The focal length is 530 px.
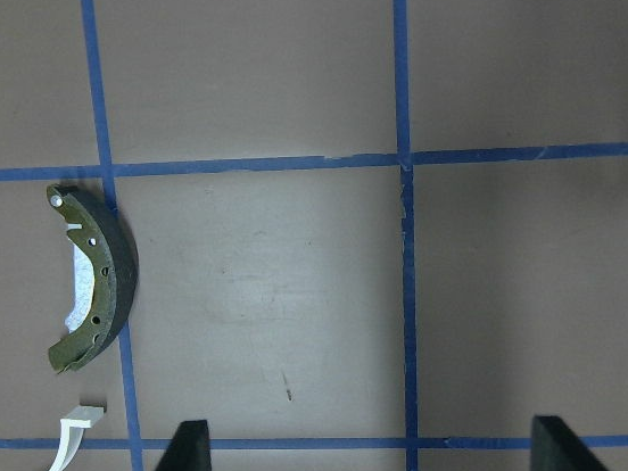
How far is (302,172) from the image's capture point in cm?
41.9

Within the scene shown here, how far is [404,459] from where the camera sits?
17.66 inches

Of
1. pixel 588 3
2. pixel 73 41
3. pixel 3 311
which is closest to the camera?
pixel 588 3

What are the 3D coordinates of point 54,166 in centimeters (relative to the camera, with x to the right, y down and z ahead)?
(-21.2, -5.6, 43.6)

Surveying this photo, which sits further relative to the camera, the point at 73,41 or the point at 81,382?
the point at 81,382

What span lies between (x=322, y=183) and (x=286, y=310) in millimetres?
109

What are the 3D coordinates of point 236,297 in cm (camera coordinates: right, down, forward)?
(-6.5, 5.2, 44.0)

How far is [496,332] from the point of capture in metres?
0.425

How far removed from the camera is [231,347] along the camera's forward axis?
0.447 meters

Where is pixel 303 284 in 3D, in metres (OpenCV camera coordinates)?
(-0.009, 0.041, 0.433)

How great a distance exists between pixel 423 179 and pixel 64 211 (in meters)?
0.285

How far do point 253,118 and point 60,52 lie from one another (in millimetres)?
161

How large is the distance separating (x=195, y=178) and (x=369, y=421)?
0.250m

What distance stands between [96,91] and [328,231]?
0.215 m

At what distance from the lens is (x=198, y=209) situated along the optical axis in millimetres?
431

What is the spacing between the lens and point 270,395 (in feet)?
1.478

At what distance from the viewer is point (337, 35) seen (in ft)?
1.315

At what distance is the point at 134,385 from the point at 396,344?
22.8 cm

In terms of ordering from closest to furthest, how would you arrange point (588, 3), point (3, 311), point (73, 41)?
point (588, 3) → point (73, 41) → point (3, 311)

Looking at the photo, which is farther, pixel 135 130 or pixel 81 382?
pixel 81 382

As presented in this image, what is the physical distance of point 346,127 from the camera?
1.348 ft

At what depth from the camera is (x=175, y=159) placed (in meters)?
0.426
